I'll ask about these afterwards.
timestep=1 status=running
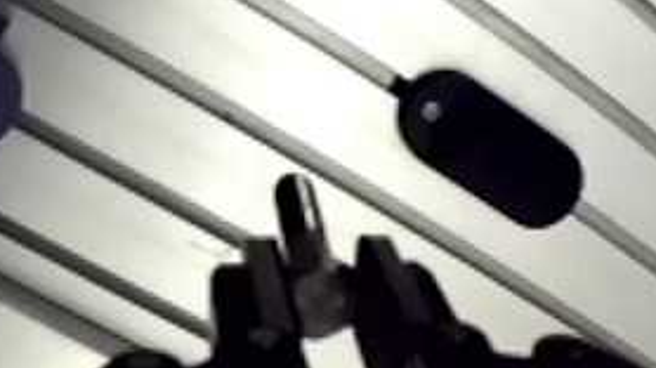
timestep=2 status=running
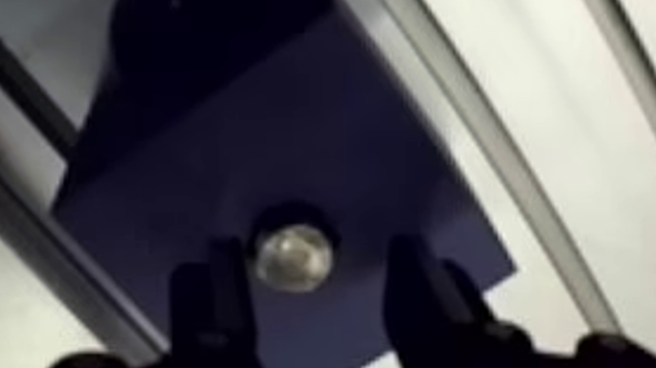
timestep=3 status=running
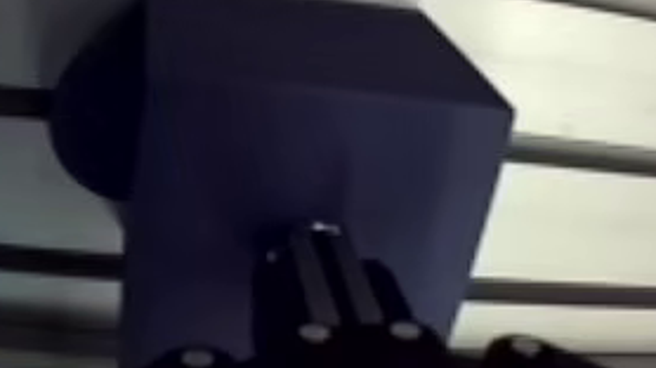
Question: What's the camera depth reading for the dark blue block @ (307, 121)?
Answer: roughly 173 millimetres

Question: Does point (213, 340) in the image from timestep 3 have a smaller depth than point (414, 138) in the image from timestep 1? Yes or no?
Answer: yes

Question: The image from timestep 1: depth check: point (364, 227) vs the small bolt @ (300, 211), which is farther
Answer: point (364, 227)

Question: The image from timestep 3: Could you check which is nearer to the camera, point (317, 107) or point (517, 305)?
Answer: point (317, 107)

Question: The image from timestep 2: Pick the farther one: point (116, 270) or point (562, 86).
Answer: point (562, 86)

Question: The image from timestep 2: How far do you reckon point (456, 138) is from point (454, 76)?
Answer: roughly 18 millimetres

